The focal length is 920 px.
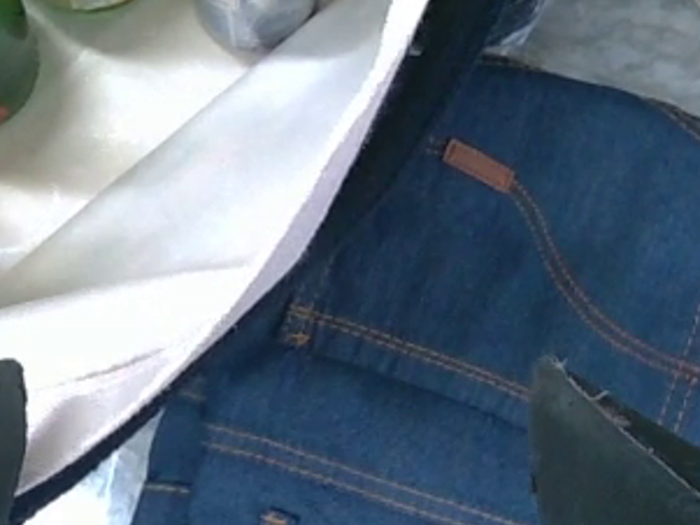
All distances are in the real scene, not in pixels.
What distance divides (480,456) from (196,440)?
0.350ft

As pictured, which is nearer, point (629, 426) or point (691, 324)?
point (629, 426)

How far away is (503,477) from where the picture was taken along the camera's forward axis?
13.60 inches

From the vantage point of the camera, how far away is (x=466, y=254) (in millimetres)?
351

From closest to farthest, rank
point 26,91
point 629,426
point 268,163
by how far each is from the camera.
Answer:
point 629,426 → point 268,163 → point 26,91

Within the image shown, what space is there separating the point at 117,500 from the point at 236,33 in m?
0.19

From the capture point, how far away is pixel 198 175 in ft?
1.06

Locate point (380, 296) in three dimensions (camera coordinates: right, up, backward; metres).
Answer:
(0.011, -0.013, -0.344)

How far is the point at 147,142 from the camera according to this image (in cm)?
37.4

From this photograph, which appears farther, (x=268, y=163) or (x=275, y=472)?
(x=275, y=472)

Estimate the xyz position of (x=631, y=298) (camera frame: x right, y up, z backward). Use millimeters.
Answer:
(107, -14, -355)

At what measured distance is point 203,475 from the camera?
33.4 centimetres

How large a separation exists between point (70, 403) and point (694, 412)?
0.27m

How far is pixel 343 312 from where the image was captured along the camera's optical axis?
1.122 ft

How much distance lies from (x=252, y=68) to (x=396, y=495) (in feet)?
0.58

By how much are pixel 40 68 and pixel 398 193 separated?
0.16m

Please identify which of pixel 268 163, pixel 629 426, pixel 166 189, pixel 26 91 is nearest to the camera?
pixel 629 426

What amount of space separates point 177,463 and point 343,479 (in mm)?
62

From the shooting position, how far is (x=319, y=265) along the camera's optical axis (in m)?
0.33

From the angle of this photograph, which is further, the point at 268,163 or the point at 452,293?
the point at 452,293

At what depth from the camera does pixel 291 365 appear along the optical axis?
0.34 meters

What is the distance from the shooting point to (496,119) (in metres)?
0.36

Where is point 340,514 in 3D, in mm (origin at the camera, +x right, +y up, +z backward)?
(-4, -94, -338)
